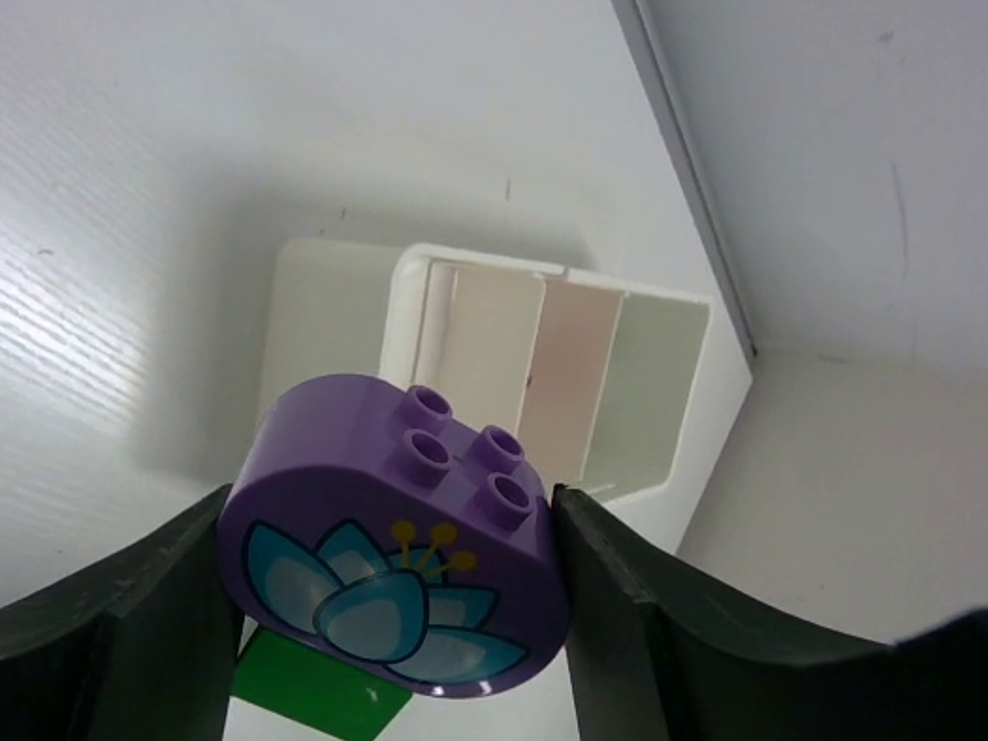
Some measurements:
### Because of the green brick at pixel (286, 677), which side of the frame is the risky lane, left or right?
left

### Suppose a life-size photo of the green brick at pixel (286, 677) is scaled to the real-world size of the purple flower-printed brick at pixel (386, 527). Does it get enlarged?
yes

### If the camera can't move and both are equally far away, which of the green brick at pixel (286, 677) or the purple flower-printed brick at pixel (386, 527) would need a more wide-angle setting to fill the picture?
the purple flower-printed brick

### Were the green brick at pixel (286, 677) exchanged with an item placed at the very middle of the picture, in which direction, right or left, would the item be carried?
left

